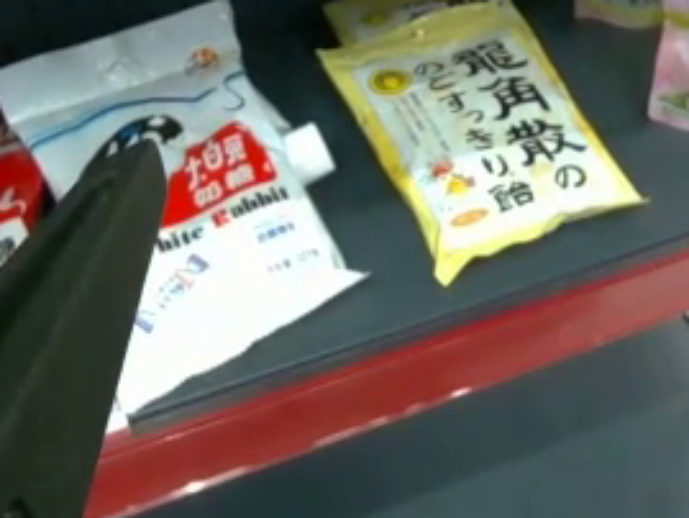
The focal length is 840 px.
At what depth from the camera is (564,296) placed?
0.452 meters

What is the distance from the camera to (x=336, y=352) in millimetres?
432

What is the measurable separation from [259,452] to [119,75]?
230 millimetres

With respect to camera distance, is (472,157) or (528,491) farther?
(528,491)

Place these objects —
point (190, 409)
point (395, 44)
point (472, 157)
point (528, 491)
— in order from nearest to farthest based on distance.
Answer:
point (190, 409) → point (472, 157) → point (395, 44) → point (528, 491)

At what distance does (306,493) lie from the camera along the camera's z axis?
0.785 metres

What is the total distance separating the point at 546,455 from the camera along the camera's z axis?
78.5 cm

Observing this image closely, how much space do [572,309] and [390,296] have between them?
101 millimetres

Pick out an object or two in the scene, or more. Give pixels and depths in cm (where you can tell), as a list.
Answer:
- white candy bag (180, 175)
- yellow candy bag (477, 121): 48.6 cm

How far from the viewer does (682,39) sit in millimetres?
470

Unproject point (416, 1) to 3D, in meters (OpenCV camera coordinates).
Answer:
(0.051, -0.181, 0.581)

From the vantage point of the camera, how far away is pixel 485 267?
0.455 meters

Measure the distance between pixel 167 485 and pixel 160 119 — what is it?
0.195 metres

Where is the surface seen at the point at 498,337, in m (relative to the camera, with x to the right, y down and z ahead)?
(0.084, 0.042, 0.451)

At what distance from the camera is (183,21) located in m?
0.502

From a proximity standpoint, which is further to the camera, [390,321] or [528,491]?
[528,491]

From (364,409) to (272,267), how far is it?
0.088m

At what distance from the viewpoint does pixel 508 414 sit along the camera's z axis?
809 millimetres
